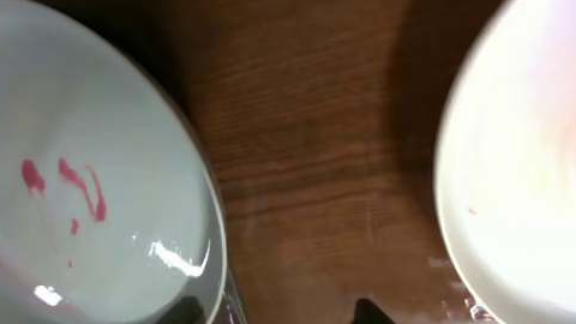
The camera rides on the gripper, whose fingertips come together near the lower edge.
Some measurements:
Distance from the fingertips to the plain plate located at (565,163): 0.146 metres.
